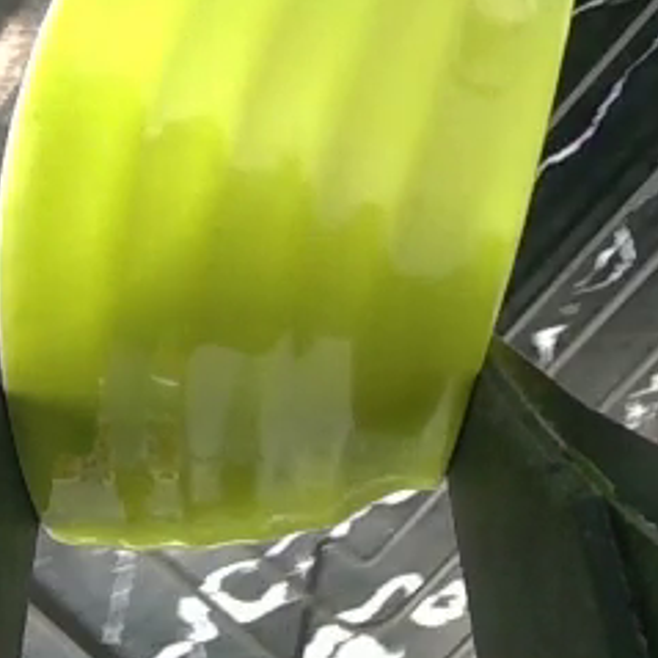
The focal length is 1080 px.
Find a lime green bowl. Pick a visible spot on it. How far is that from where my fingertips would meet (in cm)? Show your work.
Where the fingertips would meet: at (248, 345), depth ≈ 14.9 cm
Lime green bowl: at (265, 166), depth ≈ 10.1 cm
Ahead = object depth - fingertip depth = 10.1 - 14.9 = -4.8 cm
Right of the fingertips ≈ 0.2 cm
Down from the fingertips ≈ -2.3 cm
Straight-line distance = √(ahead² + right² + down²) = √((-4.8)² + 0.2² + (-2.3)²) = 5.3 cm
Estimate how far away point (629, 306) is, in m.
0.316
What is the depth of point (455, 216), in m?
0.109
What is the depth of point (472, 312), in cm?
11.2
